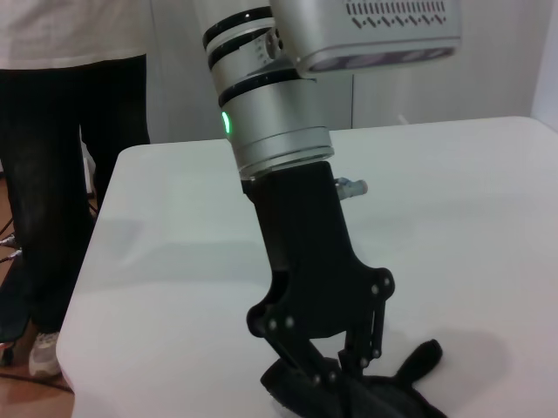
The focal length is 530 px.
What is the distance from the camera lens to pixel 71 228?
1298 millimetres

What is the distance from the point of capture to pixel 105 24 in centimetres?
109.2

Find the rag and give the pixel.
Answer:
[392,395]

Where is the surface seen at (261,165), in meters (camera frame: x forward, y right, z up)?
(0.284, -0.013, 0.025)

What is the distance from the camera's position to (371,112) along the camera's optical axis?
1.66m

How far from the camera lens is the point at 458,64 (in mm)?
1164

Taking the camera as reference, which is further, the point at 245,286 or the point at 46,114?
the point at 46,114

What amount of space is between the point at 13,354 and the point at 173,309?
1.18 metres

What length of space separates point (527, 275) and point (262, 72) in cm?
31.0

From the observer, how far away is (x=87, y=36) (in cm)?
107.5

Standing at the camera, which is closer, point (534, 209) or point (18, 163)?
point (534, 209)

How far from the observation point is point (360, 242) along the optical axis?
1.649ft

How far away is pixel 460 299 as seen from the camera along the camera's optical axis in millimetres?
431

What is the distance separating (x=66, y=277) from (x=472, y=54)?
1089 mm

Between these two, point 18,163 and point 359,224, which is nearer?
point 359,224

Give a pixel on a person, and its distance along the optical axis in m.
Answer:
(70,131), 1.199 m

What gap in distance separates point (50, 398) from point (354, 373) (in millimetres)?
1229

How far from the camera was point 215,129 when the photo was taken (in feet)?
5.98

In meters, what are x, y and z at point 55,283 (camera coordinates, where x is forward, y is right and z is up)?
(1.338, -0.577, -0.184)
